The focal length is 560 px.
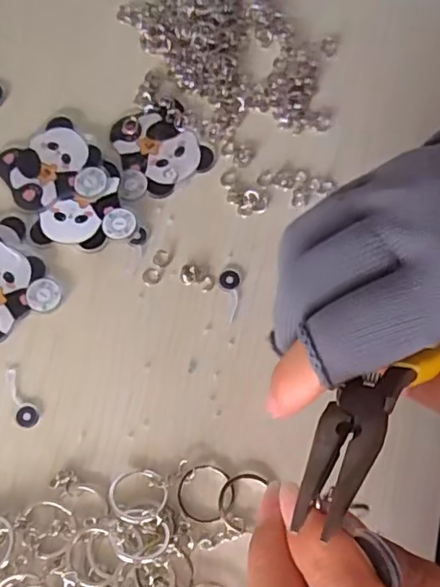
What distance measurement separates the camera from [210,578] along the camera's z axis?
0.694 feet

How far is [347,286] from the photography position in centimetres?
16.8

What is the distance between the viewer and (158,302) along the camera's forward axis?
262 millimetres

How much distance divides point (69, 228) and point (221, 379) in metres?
0.10

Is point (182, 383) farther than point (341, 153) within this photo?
No

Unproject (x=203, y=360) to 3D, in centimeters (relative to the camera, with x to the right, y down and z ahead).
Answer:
(-0.7, 3.2, 25.1)

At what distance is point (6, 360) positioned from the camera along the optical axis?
0.826 ft

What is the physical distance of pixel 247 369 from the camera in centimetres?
24.9

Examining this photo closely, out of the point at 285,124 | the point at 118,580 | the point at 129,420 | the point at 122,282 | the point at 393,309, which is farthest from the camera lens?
the point at 285,124

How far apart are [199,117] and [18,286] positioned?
0.12m

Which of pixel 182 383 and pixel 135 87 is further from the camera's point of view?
pixel 135 87

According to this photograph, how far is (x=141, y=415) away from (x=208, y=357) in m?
0.04

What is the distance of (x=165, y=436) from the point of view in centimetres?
23.8

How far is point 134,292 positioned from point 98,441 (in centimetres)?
7.1

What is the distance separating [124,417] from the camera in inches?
9.53

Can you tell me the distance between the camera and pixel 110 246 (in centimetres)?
27.4

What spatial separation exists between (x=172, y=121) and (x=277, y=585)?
23.2cm

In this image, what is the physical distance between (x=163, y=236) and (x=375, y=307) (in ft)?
0.46

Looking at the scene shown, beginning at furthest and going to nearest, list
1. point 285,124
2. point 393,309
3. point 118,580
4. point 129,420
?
point 285,124 → point 129,420 → point 118,580 → point 393,309

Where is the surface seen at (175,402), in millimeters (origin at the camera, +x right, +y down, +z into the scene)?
(-20, 49, 245)

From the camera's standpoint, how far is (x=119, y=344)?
25.5 cm

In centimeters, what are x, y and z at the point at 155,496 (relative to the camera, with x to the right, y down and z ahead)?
(-2.7, 8.5, 22.2)

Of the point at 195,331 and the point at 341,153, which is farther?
the point at 341,153
